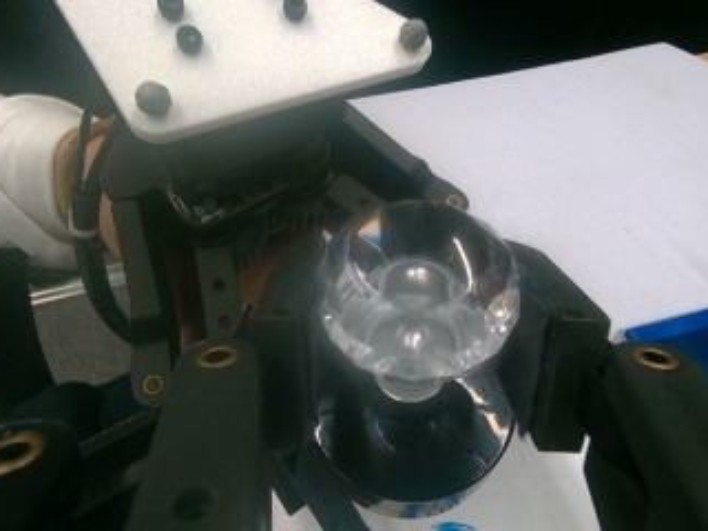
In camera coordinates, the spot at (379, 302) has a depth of seventy-five millimetres.
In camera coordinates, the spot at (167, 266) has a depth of one hundred thirty-six millimetres.
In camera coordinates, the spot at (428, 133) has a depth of three hundred ninety-two millimetres.
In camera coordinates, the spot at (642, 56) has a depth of four hundred seventy-four millimetres.
